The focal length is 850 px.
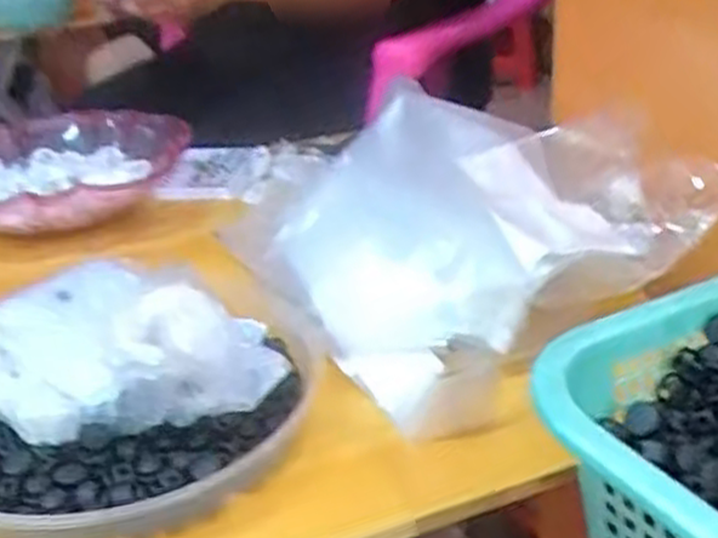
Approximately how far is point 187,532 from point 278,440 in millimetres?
66

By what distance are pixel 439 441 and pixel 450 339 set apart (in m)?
0.07

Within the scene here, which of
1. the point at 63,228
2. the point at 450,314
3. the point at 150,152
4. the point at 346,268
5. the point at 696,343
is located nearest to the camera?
the point at 696,343

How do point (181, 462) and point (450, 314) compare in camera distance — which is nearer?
point (181, 462)

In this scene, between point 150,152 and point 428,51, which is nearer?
point 150,152

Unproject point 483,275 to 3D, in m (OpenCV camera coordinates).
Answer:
(0.080, 0.004, 0.550)

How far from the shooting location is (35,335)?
49.5 cm

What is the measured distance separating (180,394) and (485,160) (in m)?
0.28

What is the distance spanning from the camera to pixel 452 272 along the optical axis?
0.57 meters

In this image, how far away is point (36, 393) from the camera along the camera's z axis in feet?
1.56

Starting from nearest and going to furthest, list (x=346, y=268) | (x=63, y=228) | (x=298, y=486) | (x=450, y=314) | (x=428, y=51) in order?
1. (x=298, y=486)
2. (x=450, y=314)
3. (x=346, y=268)
4. (x=63, y=228)
5. (x=428, y=51)

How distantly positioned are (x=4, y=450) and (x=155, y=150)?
1.541ft

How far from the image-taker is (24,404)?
477mm

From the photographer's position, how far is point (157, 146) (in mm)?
876

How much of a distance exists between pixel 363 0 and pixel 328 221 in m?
0.60

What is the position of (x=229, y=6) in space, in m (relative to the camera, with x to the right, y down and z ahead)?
(-0.174, -0.353, 1.145)

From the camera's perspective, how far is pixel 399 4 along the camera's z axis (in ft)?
4.08

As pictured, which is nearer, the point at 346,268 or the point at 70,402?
the point at 70,402

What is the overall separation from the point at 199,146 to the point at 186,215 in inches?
6.93

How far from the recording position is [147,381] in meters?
0.44

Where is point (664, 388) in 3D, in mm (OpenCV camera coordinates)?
(150, 59, 418)

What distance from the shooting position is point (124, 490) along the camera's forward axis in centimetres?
44.0

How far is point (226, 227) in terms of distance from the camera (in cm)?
73.2
